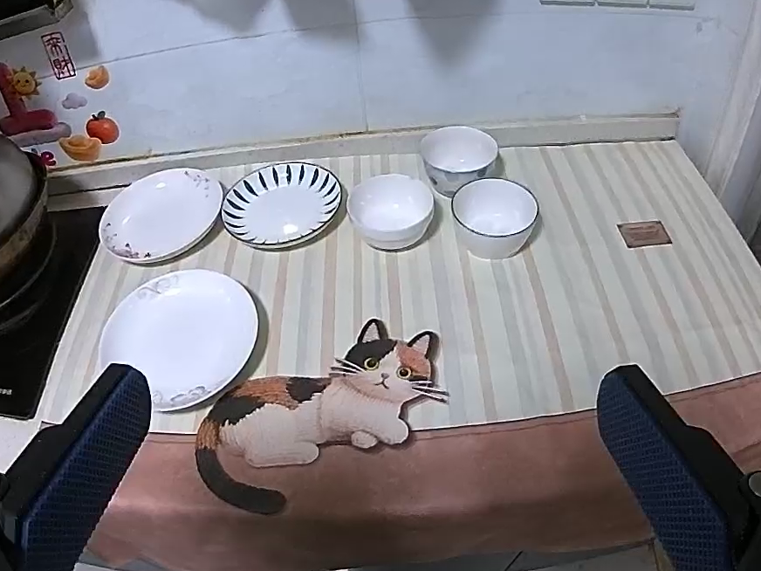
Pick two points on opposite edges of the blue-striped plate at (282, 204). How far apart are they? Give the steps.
True size ≈ 18.9 cm
Edge pixels: (222, 219), (344, 191)
Size in pixels = √((344 - 222)² + (219 - 191)²) = 125 px
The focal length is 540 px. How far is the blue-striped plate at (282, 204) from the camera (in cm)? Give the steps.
Distance from the camera = focal length × true size / size in pixels = 540 × 18.9 / 125 = 81.6 cm
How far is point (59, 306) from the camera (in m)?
0.698
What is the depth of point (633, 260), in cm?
68.7
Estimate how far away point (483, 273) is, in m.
0.696
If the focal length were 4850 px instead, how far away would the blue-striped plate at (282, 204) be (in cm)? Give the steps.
Distance from the camera = focal length × true size / size in pixels = 4850 × 18.9 / 125 = 733.3 cm
